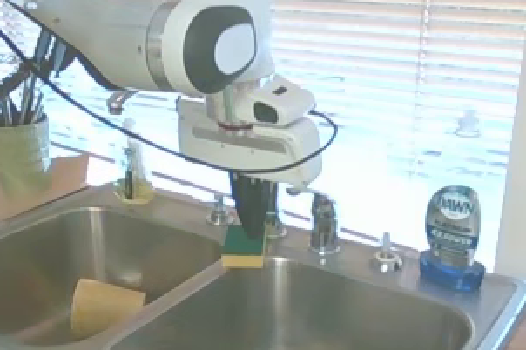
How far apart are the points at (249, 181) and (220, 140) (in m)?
0.062
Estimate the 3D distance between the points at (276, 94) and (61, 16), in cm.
24.3
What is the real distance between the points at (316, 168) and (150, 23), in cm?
24.6
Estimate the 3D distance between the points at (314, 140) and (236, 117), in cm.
9.2
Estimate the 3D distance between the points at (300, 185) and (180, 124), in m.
0.185
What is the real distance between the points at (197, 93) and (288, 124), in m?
0.116
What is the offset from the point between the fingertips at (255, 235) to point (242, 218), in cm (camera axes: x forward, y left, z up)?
-1.8, 1.6, 2.2
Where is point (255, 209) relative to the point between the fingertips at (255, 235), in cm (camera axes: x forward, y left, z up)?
-3.9, 0.0, 3.2
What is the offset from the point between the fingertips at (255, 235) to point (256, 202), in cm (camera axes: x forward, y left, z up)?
-4.5, -0.2, 4.1
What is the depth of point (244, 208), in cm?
87.1
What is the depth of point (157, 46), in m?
0.662
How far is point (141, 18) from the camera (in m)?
0.678
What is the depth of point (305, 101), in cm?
76.6
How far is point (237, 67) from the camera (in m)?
0.693
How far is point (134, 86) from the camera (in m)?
0.715
